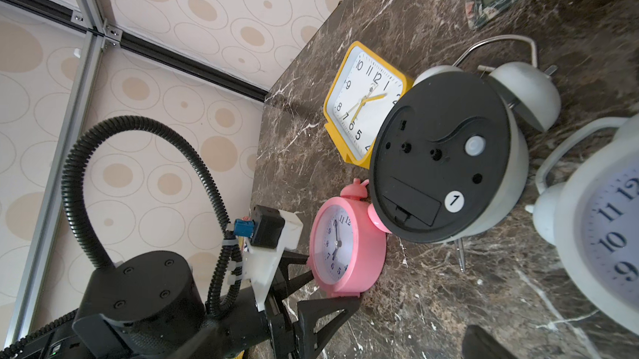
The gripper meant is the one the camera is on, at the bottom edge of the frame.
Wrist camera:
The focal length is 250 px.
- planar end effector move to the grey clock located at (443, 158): right by 71 mm, up by 34 mm
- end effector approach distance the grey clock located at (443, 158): 105 mm
